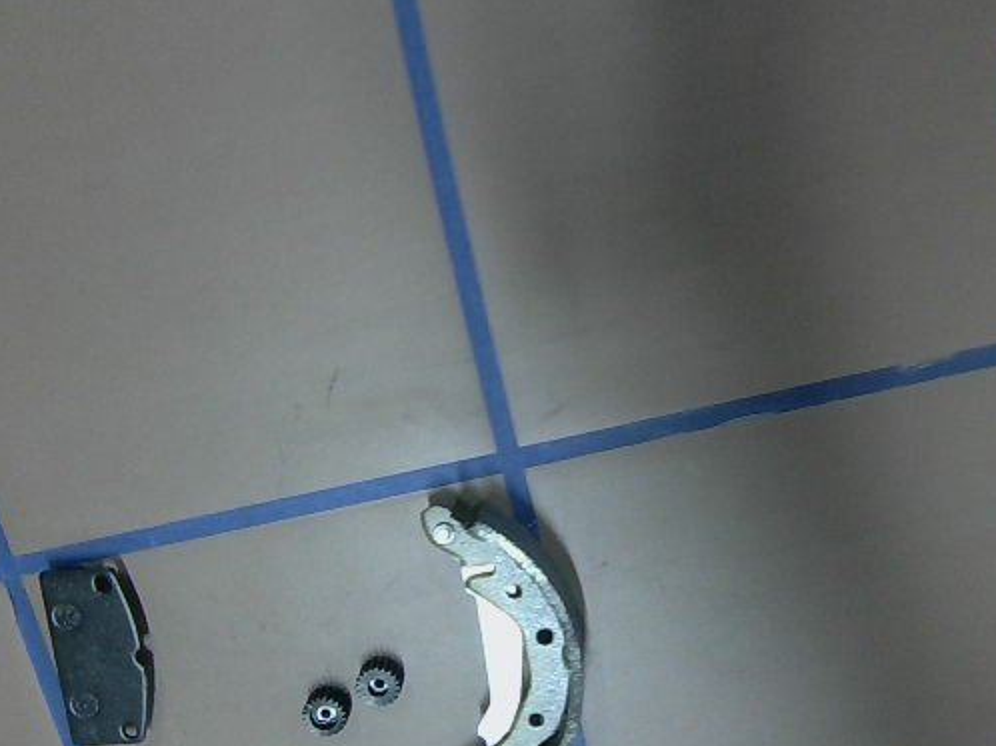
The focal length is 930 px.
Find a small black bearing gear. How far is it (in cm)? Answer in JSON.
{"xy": [327, 709], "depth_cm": 46.8}
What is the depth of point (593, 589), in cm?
45.8
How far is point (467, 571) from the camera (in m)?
0.45
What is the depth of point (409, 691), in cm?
46.7
